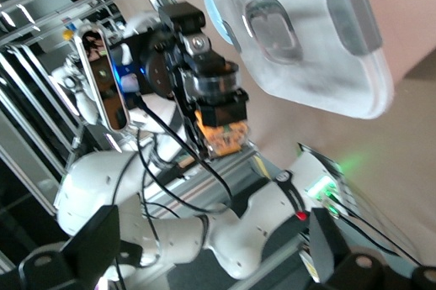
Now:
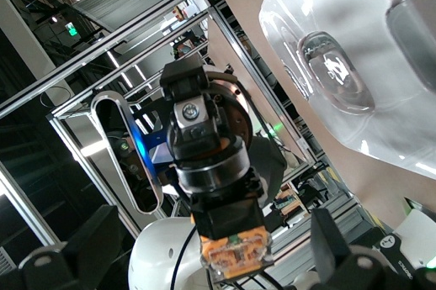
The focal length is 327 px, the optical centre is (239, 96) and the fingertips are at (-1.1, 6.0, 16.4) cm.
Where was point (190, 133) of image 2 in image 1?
[199, 57]
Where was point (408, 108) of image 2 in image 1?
[327, 60]
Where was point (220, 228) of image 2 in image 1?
[220, 119]
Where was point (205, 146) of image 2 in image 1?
[217, 66]
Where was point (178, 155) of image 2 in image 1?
[198, 70]
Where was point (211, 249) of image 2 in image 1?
[212, 134]
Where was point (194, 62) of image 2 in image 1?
[195, 6]
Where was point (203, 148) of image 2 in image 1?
[216, 67]
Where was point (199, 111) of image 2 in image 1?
[205, 43]
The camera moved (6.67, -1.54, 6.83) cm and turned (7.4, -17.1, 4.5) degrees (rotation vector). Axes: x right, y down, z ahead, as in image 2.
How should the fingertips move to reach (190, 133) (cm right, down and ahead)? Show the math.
In image 1: (199, 57)
Lens distortion: small
With the camera's turn undone = (199, 57) rotated by (-7.4, 17.1, -4.5) degrees = (296, 99)
Parallax in x = 296 - 190 = 106 px
Pixels from centre = 296 - 239 = 57 px
Depth = (focal length · move right - pixels from centre · move ahead) / parallax = (327 · 6.67 - 57 · 6.83) / 106 = (2181.09 - 389.31) / 106 = 1791.78 / 106 = 16.9 cm
Right of the camera = (x - centre x) · depth / focal length = (190 - 239) · 16.9 / 327 = -2.5 cm
Down from the camera = (y - centre y) · depth / focal length = (133 - 96) · 16.9 / 327 = 1.9 cm
Offset = (right, down, depth) - fingertips = (-2.5, 1.9, 16.9) - (-1.1, 6.0, 16.4) = (-1.4, -4.1, 0.5) cm
Between the fingers? no
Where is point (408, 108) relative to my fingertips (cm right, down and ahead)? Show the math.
In image 1: (327, 60)
Lens distortion: small
With the camera's turn undone = (327, 60) rotated by (-7.4, 17.1, -4.5) degrees = (441, 89)
Parallax in x = 441 - 408 = 33 px
Pixels from centre = 441 - 239 = 202 px
Depth = (focal length · move right - pixels from centre · move ahead) / parallax = (327 · 6.67 - 202 · 6.83) / 33 = (2181.09 - 1379.66) / 33 = 801.43 / 33 = 24.3 cm
Right of the camera = (x - centre x) · depth / focal length = (408 - 239) · 24.3 / 327 = 12.6 cm
Down from the camera = (y - centre y) · depth / focal length = (108 - 96) · 24.3 / 327 = 0.9 cm
Offset = (right, down, depth) - fingertips = (12.6, 0.9, 24.3) - (-1.1, 6.0, 16.4) = (13.7, -5.1, 7.9) cm
Between the fingers? no
